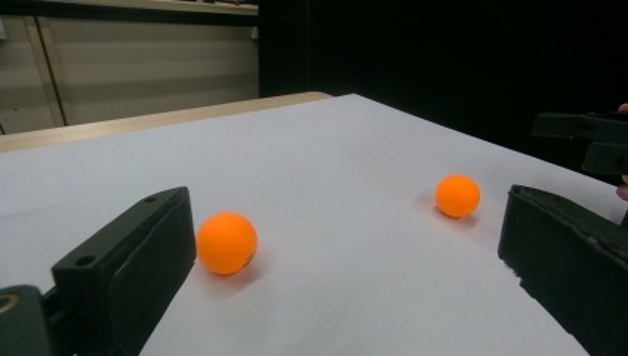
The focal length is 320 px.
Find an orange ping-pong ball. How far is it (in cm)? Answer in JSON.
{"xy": [227, 235], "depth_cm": 20.2}
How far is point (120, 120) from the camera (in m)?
0.457
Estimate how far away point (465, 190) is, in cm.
29.2
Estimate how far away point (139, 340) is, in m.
0.066
